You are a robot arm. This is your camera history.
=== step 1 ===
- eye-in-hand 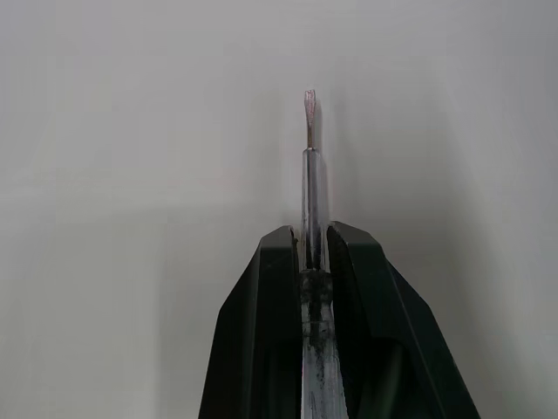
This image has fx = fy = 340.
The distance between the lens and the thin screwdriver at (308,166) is 10.9 cm.
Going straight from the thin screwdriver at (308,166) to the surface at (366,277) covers 5.0 cm.
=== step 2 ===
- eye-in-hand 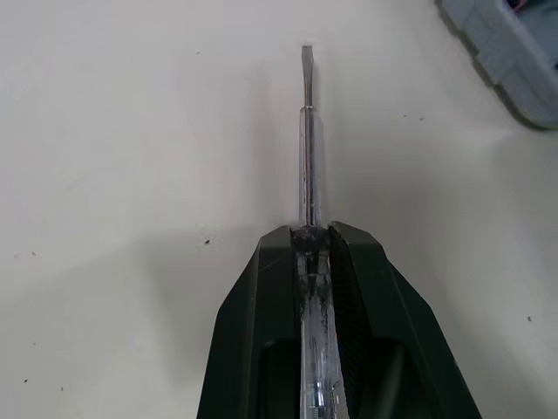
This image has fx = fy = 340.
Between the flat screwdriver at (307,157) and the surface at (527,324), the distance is 8.3 cm.
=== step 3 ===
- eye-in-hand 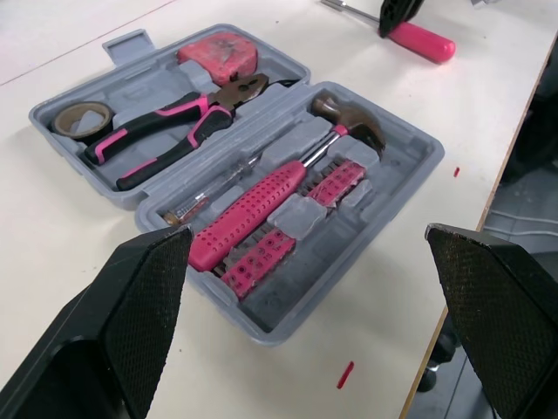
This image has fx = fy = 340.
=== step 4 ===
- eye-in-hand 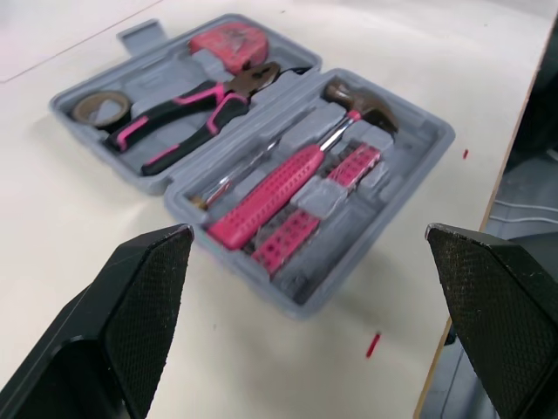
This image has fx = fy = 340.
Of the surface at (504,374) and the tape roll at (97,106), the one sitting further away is the tape roll at (97,106).
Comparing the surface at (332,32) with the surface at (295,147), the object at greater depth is the surface at (332,32).
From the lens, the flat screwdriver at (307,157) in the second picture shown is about 10.9 cm away.
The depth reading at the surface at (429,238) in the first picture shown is 10.5 cm.
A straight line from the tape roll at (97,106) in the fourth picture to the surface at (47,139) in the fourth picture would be 4.3 cm long.
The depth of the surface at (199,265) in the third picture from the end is 10.0 cm.
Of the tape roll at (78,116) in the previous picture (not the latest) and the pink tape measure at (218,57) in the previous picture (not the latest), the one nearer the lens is the tape roll.
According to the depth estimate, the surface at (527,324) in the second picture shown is 10.2 cm from the camera.
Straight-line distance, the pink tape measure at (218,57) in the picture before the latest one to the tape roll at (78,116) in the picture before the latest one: 12.7 cm.
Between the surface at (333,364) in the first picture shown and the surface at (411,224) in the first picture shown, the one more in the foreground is the surface at (333,364) in the first picture shown.
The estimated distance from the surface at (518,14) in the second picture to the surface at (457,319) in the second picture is 11.2 cm.
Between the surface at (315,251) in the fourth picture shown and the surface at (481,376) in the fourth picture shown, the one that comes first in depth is the surface at (481,376) in the fourth picture shown.
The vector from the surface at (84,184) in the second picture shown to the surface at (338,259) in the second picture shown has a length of 7.9 cm.
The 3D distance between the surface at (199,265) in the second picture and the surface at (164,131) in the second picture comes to 4.5 cm.
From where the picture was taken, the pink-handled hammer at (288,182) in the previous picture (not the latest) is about 23.2 cm away.
